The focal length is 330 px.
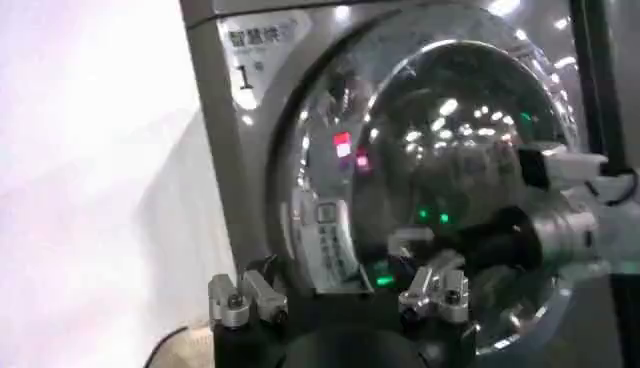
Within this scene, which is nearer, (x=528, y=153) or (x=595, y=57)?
(x=528, y=153)

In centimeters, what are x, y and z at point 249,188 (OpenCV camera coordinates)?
(-9.7, 0.0, 44.8)

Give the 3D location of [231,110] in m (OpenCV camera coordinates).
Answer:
(-0.119, -0.104, 0.440)

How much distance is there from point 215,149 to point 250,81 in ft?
0.343

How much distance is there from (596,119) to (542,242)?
0.466 metres

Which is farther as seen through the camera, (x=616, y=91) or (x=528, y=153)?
(x=616, y=91)

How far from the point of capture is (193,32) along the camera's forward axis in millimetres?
449

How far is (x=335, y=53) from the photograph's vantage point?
466mm

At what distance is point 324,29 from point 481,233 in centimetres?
33.8

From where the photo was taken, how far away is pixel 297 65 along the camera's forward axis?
0.453 meters

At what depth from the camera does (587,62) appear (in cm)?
61.9

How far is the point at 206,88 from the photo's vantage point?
17.77 inches

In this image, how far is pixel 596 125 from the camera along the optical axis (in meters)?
0.626

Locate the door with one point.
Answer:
(450, 150)

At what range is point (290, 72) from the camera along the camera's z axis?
1.481ft

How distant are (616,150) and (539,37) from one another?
0.868 feet

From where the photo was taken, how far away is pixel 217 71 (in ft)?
1.446
